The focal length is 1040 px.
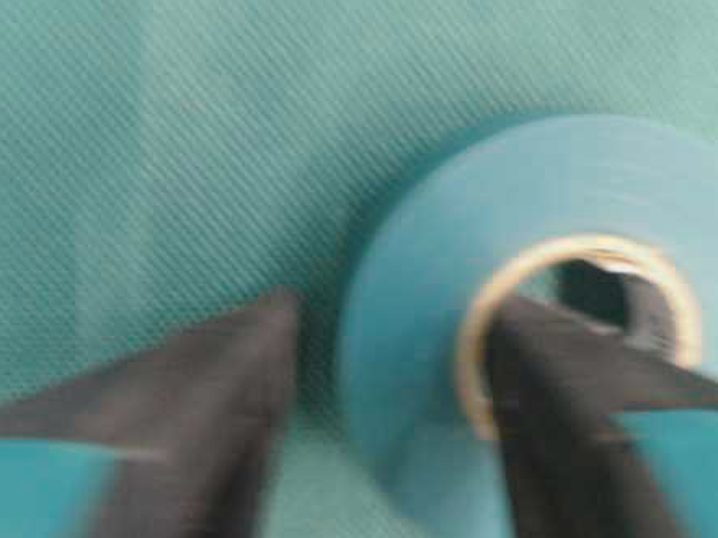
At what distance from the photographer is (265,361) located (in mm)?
131

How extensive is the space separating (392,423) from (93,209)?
5.7cm

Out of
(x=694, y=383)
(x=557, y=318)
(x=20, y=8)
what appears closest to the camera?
(x=694, y=383)

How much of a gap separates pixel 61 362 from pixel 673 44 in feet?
0.364

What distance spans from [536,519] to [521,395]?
0.014m

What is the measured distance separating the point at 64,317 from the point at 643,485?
4.19 inches

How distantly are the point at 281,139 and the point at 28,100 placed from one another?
0.038 meters

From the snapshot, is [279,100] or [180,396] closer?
[180,396]

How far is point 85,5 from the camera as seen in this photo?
6.02 inches

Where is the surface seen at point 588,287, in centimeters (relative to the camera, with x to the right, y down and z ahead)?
(3.5, 0.3, 15.7)

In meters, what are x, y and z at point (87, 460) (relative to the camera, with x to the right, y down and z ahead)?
(-0.022, 0.016, 0.084)

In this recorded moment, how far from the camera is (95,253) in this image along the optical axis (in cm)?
16.0

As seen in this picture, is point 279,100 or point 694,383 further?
point 279,100

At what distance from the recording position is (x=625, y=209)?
13.8 cm

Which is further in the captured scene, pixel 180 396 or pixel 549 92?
pixel 549 92

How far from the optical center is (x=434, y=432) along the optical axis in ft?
0.467

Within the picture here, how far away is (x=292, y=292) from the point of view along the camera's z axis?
0.158m

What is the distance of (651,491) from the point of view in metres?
0.078

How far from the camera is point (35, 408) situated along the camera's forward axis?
9.7 centimetres

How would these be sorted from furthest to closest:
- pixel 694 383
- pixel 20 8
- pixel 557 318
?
pixel 20 8, pixel 557 318, pixel 694 383

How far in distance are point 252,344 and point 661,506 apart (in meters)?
0.063

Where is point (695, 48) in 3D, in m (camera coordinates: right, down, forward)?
(0.055, -0.036, 0.171)

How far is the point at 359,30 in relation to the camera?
161 mm
